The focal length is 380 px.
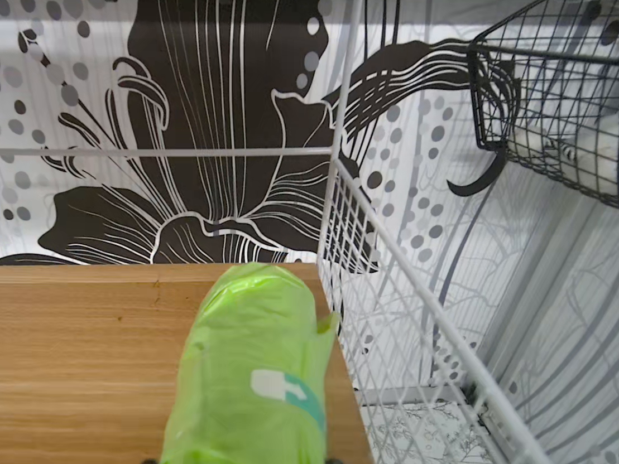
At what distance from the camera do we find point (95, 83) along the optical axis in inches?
11.27

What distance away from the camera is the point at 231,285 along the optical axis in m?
0.143

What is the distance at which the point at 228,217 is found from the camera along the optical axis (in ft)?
1.206

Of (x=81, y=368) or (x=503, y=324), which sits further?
(x=503, y=324)

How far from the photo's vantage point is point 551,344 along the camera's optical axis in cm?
46.0

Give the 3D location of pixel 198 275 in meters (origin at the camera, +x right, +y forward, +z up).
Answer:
(-0.071, 0.227, -0.026)

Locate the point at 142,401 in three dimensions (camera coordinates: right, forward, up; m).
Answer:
(-0.073, 0.147, -0.069)

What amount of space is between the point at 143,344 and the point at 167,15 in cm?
23.1

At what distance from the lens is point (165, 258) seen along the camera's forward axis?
369 millimetres

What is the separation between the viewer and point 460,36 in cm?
34.2

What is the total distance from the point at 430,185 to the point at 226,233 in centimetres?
20.5

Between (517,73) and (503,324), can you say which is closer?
(517,73)

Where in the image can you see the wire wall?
(406, 359)

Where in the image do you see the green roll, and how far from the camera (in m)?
(244,423), 0.088 m

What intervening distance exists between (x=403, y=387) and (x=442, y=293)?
134mm

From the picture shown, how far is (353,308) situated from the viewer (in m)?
0.447

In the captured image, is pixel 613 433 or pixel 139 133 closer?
pixel 139 133

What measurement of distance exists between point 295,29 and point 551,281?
358 mm

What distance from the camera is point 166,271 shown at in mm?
227
